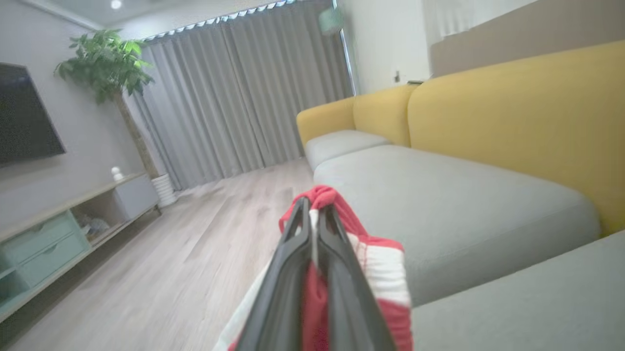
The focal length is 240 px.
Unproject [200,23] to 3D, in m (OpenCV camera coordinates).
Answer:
(-1.437, -2.091, 2.978)

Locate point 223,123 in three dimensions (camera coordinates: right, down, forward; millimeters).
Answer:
(-1257, -887, 3364)

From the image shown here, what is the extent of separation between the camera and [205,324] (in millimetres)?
951

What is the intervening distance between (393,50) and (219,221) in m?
2.07

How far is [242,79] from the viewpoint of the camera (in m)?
3.24

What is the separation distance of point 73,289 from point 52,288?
0.860ft

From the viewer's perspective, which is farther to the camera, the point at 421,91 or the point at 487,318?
the point at 421,91

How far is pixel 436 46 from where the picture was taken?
1528mm

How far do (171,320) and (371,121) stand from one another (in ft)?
6.47

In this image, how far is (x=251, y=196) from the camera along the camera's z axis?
241.0cm

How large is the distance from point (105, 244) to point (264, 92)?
252.2cm

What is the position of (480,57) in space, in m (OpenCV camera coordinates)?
(0.884, -0.683, 1.225)

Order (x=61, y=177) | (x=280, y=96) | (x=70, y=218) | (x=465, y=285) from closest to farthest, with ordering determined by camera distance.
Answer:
(x=465, y=285), (x=70, y=218), (x=61, y=177), (x=280, y=96)

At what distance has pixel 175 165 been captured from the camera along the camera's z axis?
11.224 ft

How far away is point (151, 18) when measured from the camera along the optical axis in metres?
2.87

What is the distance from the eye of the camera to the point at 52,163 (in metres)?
1.82

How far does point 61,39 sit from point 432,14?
130.75 inches

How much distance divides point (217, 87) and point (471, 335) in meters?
3.64

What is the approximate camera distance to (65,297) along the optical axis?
1402 millimetres

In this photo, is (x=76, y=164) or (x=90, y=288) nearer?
(x=90, y=288)

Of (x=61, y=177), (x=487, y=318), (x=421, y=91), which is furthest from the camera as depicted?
(x=61, y=177)

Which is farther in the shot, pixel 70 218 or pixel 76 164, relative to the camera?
pixel 76 164

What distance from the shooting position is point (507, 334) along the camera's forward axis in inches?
11.60
